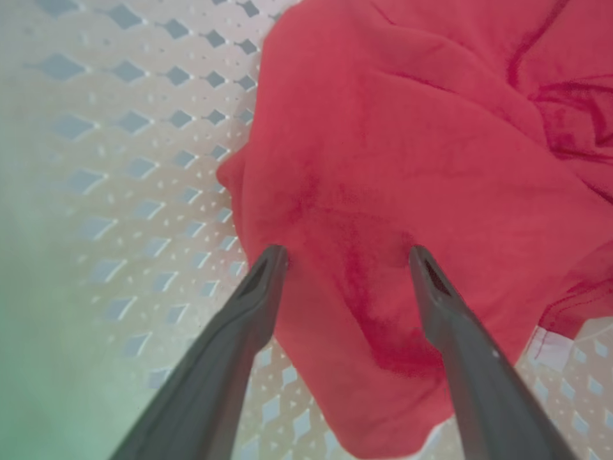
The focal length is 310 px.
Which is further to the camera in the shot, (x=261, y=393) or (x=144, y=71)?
(x=261, y=393)

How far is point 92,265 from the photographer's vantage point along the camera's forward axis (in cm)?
10.0

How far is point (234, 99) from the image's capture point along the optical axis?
140 mm

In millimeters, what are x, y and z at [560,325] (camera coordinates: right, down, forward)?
(142, 53, 153)

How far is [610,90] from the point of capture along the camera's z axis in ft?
0.356

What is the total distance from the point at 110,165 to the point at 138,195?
0.013 metres

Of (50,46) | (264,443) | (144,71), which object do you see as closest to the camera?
(50,46)

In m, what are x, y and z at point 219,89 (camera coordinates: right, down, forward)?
(-0.034, -0.056, 0.131)

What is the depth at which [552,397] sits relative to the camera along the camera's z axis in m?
0.144

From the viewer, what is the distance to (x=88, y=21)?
83 mm

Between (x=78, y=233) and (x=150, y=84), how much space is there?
0.051m

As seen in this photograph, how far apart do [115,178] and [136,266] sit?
3.0 centimetres

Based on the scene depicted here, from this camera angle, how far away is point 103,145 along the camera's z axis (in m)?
0.097

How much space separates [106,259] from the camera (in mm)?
104

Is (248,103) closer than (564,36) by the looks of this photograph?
No

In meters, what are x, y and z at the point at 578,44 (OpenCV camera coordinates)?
(0.101, -0.070, 0.103)

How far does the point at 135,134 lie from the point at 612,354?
0.233 meters

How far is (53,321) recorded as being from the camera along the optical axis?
0.091m

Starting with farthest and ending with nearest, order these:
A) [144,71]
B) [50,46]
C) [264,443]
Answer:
[264,443], [144,71], [50,46]

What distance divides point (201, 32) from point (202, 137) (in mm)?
36

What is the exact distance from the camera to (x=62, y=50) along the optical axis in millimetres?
80

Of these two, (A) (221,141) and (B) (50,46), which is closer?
(B) (50,46)

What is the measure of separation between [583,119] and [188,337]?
0.603ft
